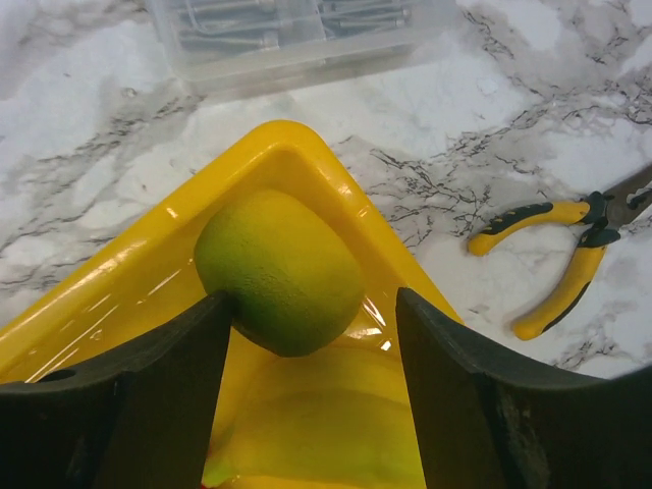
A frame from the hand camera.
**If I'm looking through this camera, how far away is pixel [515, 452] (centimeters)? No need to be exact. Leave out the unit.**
6

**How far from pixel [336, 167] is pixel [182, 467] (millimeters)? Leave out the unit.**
111

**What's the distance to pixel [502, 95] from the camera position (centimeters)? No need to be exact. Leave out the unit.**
24

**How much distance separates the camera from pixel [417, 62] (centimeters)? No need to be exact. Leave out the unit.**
23

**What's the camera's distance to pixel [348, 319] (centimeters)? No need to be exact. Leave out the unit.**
16

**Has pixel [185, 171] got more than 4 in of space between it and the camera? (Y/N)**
Y

